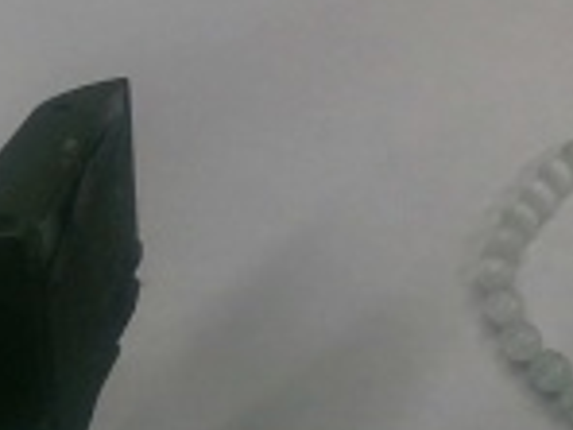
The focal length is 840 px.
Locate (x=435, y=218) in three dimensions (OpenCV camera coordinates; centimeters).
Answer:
(2.5, 0.0, 14.3)

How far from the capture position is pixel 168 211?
142 mm

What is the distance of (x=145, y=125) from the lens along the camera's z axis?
15.1 centimetres

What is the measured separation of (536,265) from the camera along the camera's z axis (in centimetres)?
13.9

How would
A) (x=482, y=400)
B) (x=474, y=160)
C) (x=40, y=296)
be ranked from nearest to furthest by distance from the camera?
(x=40, y=296) < (x=482, y=400) < (x=474, y=160)

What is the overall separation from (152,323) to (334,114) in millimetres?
50

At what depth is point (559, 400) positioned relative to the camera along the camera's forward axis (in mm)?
128

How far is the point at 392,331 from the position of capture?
0.436ft

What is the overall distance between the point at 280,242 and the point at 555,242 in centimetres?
4.6

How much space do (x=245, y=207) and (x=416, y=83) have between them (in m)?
0.042

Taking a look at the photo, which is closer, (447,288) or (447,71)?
(447,288)

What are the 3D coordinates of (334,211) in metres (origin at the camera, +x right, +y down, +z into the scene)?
(0.008, -0.001, 0.143)

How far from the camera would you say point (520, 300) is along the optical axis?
136 millimetres

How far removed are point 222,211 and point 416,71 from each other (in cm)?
4.7

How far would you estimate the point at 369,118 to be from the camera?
6.02 inches

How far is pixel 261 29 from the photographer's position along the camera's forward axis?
0.163 metres

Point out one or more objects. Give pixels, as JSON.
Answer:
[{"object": "bracelet", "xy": [512, 296]}]

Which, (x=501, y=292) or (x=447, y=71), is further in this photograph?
(x=447, y=71)
